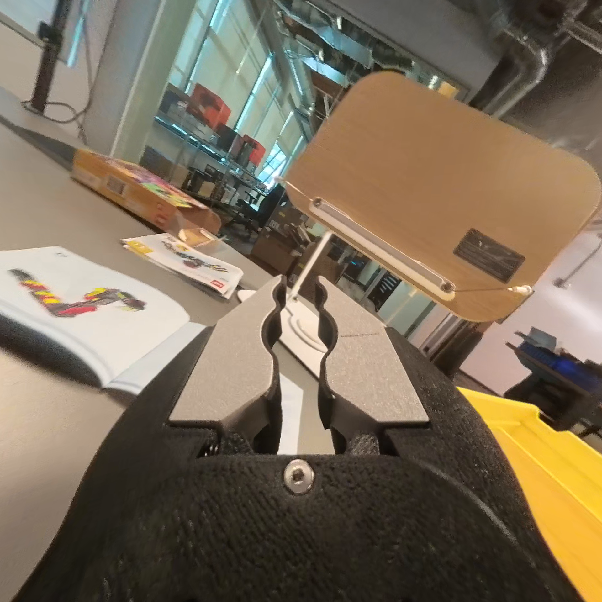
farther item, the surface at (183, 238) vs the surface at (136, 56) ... the surface at (136, 56)
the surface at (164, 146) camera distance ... 3.4 metres
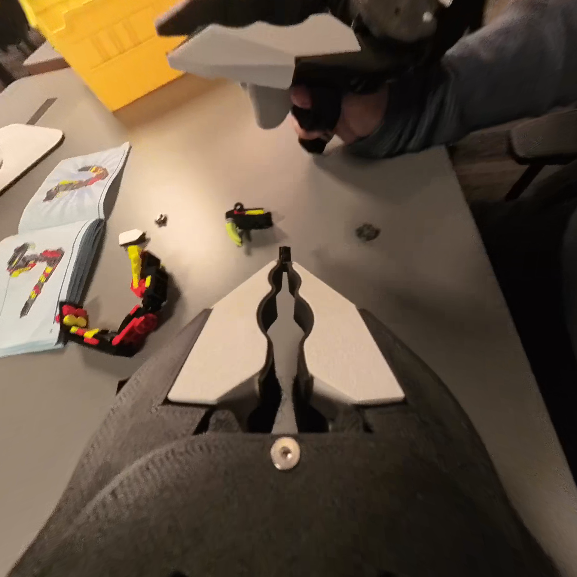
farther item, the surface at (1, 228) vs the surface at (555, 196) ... the surface at (1, 228)
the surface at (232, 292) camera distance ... 0.1 metres
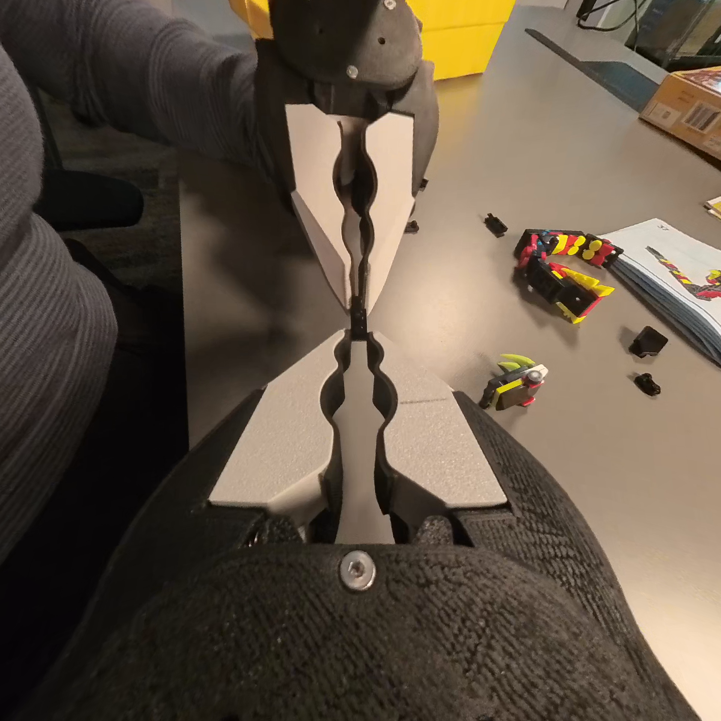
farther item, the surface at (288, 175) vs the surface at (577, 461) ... the surface at (577, 461)
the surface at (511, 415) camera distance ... 0.2 metres
